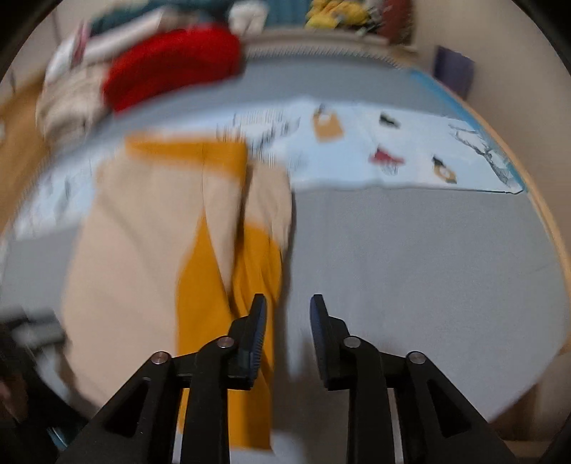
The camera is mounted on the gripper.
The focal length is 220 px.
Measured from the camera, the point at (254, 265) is 223 millimetres away.
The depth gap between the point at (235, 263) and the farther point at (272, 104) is 270 millimetres.
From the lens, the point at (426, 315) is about 218 millimetres away.
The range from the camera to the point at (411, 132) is 408 millimetres.
